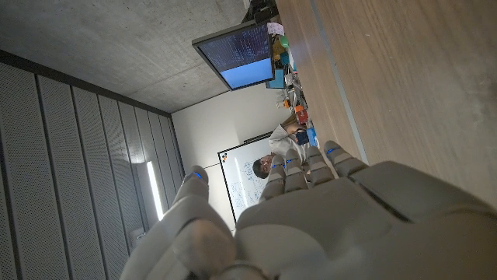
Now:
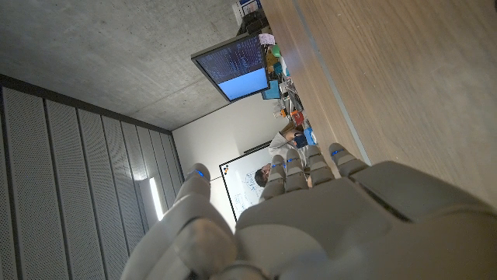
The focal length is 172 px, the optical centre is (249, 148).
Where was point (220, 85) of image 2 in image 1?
[223, 73]
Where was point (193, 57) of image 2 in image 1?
[195, 43]
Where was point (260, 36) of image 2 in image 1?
[268, 24]
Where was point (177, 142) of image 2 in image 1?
[176, 126]
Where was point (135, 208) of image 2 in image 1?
[132, 191]
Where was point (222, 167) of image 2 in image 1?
[221, 155]
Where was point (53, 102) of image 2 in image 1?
[46, 78]
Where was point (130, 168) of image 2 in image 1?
[128, 152]
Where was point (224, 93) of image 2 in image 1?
[226, 81]
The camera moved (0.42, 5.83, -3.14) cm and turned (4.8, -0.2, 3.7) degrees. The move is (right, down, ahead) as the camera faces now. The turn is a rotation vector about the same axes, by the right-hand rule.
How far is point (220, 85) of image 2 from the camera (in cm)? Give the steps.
Same point in image 1: (223, 73)
Lens distortion: small, but non-square pixels can throw off triangulation
Depth by eye ~ 118.1 cm
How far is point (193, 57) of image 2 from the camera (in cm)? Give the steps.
Same point in image 1: (195, 43)
Lens distortion: small, but non-square pixels can throw off triangulation
Depth by eye ~ 86.8 cm
